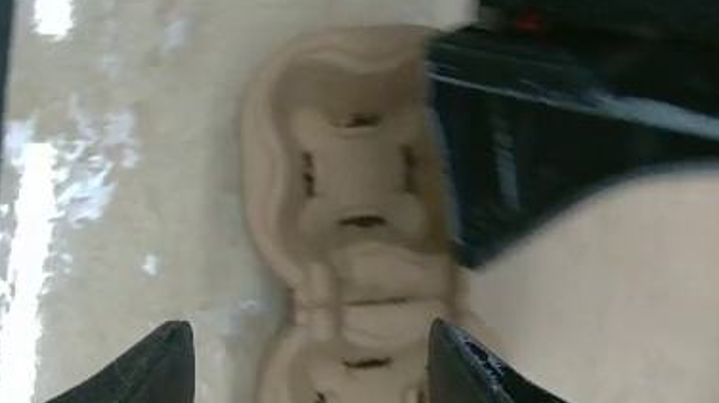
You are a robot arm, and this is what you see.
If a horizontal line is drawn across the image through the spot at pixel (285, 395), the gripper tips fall above it.
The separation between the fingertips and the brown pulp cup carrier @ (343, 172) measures 190 mm.
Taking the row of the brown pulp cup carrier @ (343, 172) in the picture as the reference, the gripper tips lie below it.
